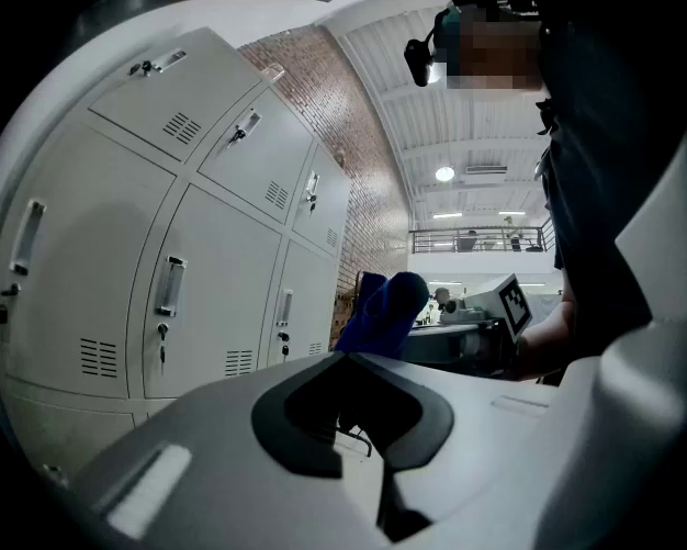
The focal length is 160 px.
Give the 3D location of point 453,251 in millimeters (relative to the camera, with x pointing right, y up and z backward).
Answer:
(3743, 782, -4974)

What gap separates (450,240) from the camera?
16.580 feet

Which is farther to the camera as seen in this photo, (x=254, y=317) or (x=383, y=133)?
(x=383, y=133)

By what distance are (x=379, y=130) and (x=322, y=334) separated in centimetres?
421.3

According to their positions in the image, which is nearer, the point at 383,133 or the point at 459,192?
the point at 383,133

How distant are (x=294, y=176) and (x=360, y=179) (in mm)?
1899

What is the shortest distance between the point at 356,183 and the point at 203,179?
2.00 metres

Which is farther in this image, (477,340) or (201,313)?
(201,313)

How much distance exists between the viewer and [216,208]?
28.3 cm

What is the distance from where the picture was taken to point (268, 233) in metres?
0.41

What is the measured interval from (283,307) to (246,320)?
11.9cm

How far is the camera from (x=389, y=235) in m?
3.24

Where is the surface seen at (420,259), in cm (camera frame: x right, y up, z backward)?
(267.4, 53.2, -539.0)

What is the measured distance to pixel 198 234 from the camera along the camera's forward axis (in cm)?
25.6

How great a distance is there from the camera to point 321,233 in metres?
0.60

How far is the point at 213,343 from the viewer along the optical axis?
0.28 meters

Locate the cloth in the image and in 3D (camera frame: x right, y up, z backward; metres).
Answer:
(381, 312), at (0.027, -0.027, -0.115)

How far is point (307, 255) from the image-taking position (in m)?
0.54
